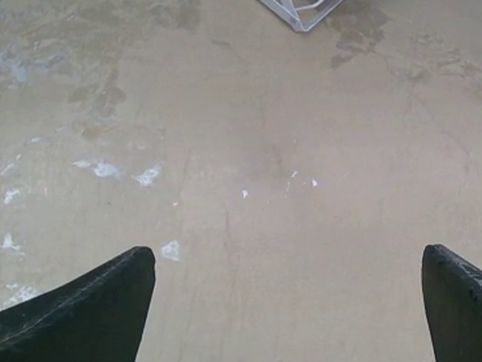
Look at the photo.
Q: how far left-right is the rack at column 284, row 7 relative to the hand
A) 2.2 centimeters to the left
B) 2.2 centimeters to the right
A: A
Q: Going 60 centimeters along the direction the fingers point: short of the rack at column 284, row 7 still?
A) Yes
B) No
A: B
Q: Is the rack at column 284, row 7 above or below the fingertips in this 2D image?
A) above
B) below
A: A
